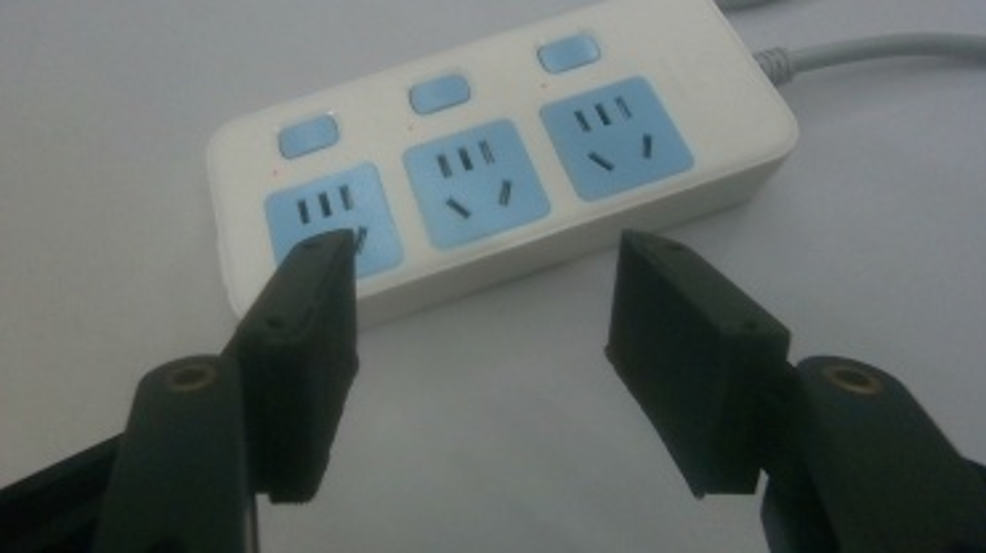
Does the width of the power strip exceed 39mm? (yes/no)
yes
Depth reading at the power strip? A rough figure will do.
167mm
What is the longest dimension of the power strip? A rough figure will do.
165mm
